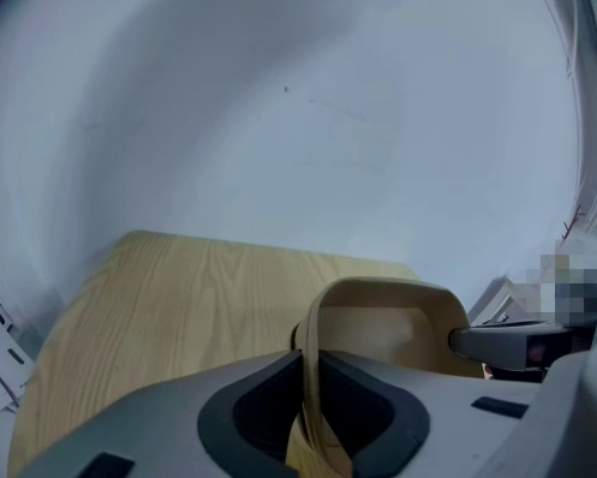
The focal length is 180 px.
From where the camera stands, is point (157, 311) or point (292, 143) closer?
point (157, 311)

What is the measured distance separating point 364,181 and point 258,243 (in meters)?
0.21

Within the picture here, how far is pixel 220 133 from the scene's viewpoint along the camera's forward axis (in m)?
0.22

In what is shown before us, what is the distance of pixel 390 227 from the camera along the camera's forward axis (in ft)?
1.16

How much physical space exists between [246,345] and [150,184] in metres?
0.26

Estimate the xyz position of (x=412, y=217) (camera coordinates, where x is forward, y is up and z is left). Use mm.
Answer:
(353, 50, -247)

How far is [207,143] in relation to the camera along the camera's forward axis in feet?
0.73

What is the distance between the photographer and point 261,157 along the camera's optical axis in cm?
24.9

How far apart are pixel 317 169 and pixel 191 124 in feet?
0.62

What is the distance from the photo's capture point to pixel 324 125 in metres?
0.24

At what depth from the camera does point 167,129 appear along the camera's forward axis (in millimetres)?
201

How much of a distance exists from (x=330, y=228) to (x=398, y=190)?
151mm

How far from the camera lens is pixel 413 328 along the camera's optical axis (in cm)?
15.0

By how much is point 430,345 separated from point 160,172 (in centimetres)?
40.5

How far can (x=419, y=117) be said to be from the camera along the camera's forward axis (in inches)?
9.83

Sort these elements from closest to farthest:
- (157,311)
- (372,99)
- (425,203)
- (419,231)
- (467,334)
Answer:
(467,334) → (157,311) → (372,99) → (425,203) → (419,231)

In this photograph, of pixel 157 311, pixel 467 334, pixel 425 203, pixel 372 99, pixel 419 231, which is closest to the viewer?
pixel 467 334

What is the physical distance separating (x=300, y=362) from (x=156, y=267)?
219 millimetres

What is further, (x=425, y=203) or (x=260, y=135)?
(x=425, y=203)

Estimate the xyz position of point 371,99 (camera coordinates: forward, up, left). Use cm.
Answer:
(23.0, 21.6, -10.6)

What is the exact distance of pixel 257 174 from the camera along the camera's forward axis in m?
0.26

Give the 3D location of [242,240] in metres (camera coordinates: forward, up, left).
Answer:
(0.305, -0.002, 0.096)

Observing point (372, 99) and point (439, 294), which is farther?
point (372, 99)
